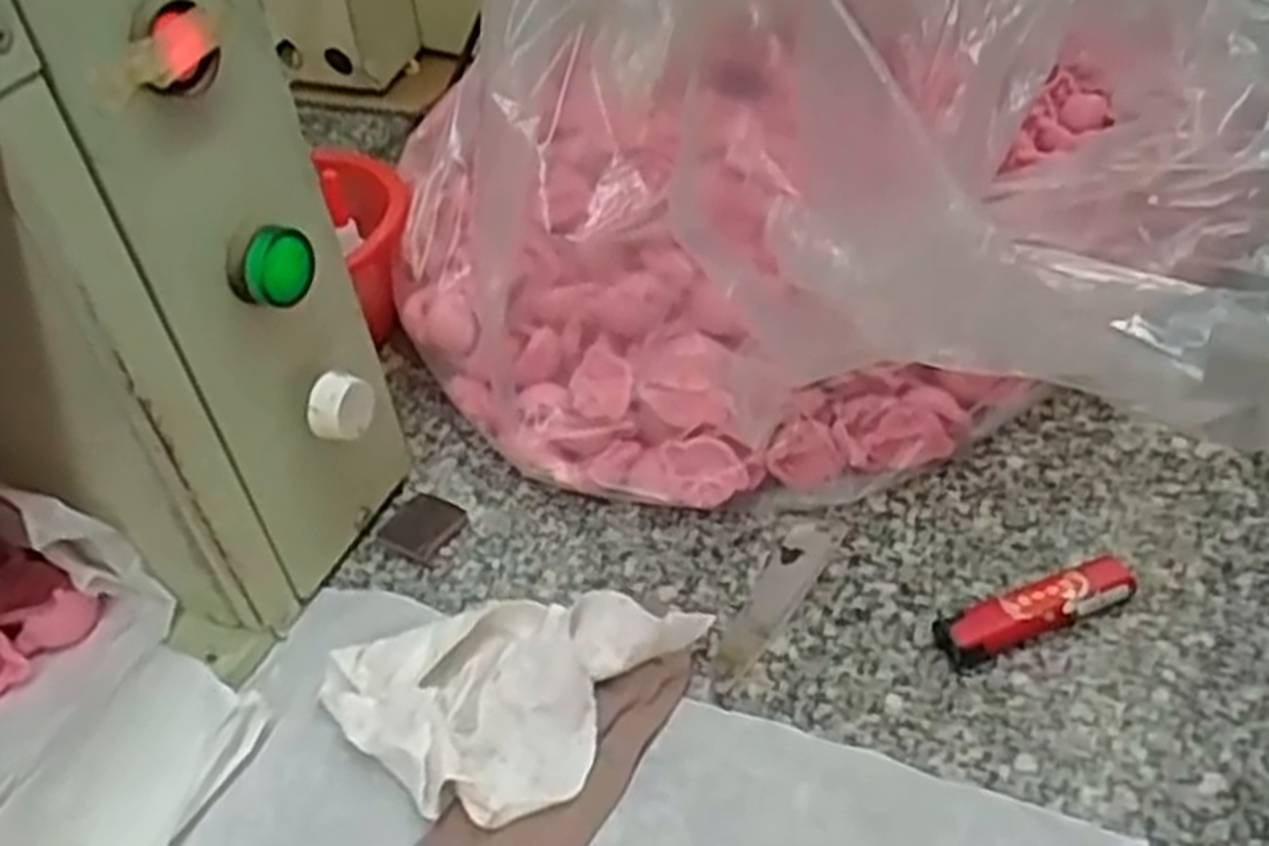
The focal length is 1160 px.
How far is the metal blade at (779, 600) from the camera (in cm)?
45.3
